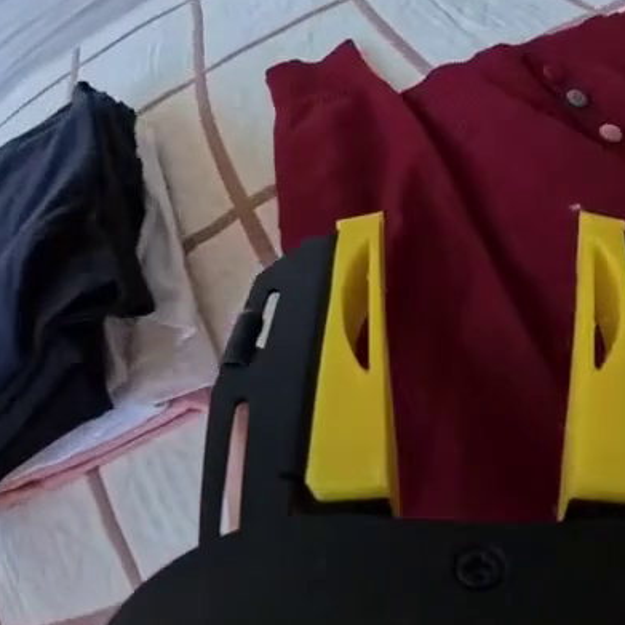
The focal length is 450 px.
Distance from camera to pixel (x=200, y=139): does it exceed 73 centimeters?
Nope
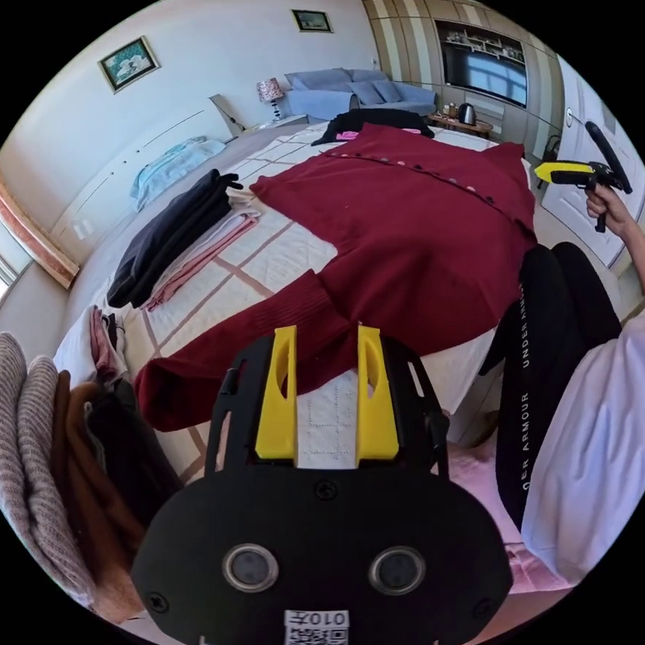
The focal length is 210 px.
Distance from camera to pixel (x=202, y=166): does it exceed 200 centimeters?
Nope
